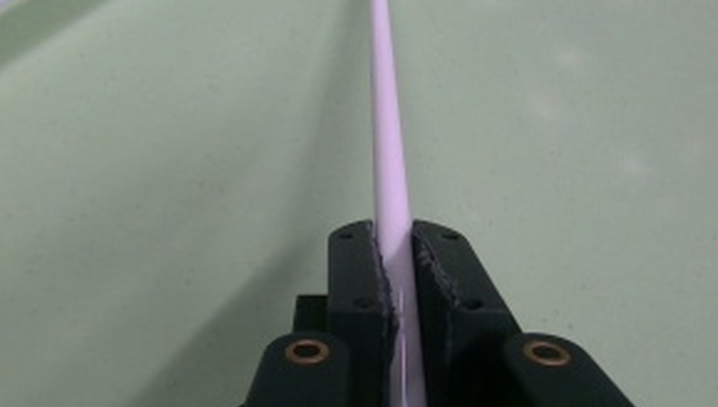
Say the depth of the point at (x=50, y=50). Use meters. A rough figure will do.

0.15m

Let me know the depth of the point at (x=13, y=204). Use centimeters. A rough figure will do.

12cm

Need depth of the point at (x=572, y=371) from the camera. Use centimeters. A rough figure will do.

7cm

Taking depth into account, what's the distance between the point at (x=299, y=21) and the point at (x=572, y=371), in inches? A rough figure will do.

5in

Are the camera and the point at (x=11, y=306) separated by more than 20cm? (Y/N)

N

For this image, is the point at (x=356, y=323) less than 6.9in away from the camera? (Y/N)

Y

